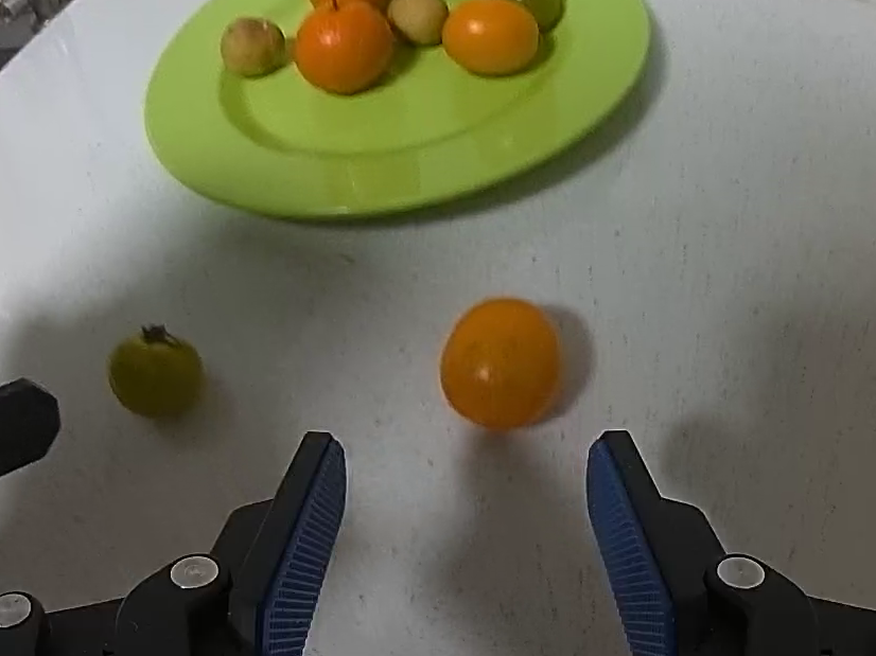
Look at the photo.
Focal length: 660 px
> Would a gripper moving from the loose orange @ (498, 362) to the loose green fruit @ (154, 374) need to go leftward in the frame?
yes
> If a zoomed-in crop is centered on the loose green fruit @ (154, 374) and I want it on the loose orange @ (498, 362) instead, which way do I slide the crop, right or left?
right
